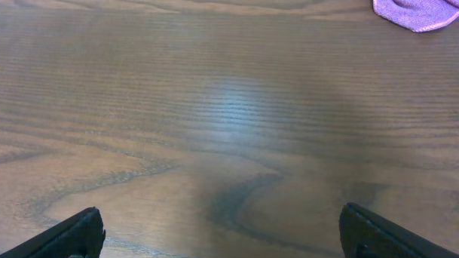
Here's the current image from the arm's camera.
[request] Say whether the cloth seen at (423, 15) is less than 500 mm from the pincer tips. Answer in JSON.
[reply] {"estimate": true}
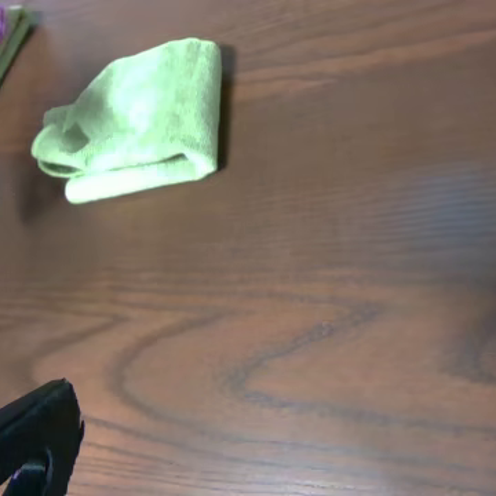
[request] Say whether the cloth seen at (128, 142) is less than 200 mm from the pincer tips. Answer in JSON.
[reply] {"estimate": false}
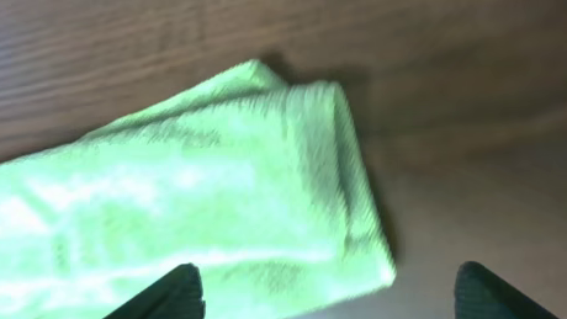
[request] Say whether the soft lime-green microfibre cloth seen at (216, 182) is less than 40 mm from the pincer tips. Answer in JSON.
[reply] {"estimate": false}
